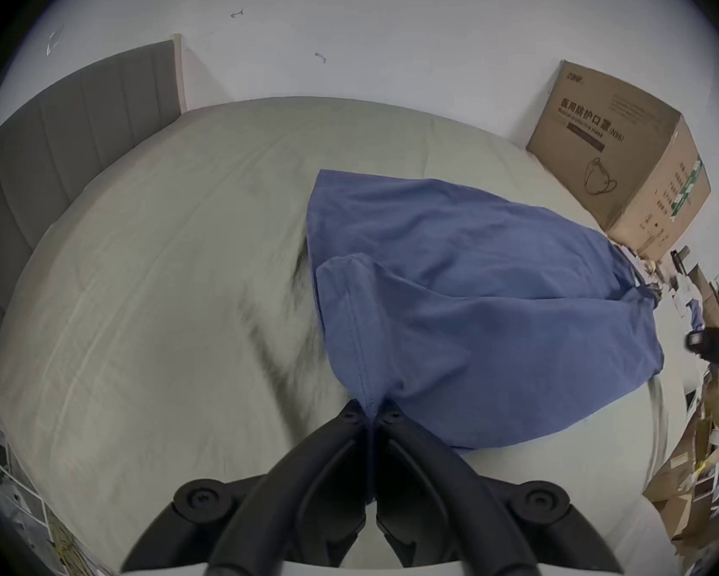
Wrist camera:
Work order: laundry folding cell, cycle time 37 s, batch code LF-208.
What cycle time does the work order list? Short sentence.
The listed cycle time is 37 s.

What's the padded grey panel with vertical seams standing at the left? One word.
Headboard

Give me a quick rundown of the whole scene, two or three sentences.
A black two-fingered gripper is at a piece of blue fabric lying partly folded on a bed with a pale greenish-beige sheet. A large cardboard carton sits at the far right of the bed, against a white wall. More cardboard and clutter is visible along the right edge.

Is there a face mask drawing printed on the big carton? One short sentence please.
Yes, a face mask is drawn on its side.

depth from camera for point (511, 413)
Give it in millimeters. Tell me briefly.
The depth is 146 mm.

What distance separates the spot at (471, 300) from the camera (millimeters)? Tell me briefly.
Estimated at 189 mm.

